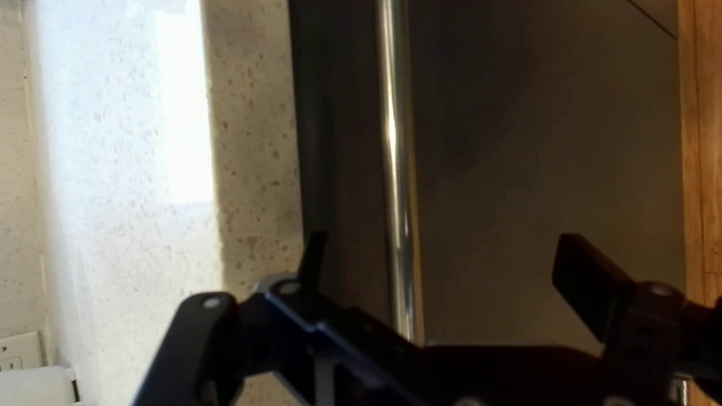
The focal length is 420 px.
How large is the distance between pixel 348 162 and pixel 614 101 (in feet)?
1.366

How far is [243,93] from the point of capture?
153 mm

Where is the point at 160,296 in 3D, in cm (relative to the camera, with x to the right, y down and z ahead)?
(-9.6, 4.5, 20.1)

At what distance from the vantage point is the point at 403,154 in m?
0.180

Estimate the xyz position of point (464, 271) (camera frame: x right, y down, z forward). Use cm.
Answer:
(6.1, 4.1, 25.0)

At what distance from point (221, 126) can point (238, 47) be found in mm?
30

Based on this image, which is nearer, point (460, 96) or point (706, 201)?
point (460, 96)

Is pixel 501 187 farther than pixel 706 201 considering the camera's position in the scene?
No

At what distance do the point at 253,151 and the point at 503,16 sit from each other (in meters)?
0.216

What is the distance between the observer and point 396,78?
0.179 meters

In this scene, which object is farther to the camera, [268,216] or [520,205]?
[520,205]

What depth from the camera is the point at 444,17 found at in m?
0.231

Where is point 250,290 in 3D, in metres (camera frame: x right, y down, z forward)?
(-0.041, 0.033, 0.156)

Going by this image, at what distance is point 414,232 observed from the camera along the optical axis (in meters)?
0.181

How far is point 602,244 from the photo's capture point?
0.443 metres

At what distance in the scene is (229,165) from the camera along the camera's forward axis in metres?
0.149

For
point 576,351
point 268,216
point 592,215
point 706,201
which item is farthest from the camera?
point 706,201

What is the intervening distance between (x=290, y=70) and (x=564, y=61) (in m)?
0.294

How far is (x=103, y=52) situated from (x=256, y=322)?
0.216m

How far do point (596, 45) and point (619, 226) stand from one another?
20.7cm

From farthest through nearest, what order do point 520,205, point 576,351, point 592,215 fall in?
1. point 592,215
2. point 520,205
3. point 576,351

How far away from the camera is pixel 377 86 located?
0.644ft

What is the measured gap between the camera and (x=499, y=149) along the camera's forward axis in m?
0.279
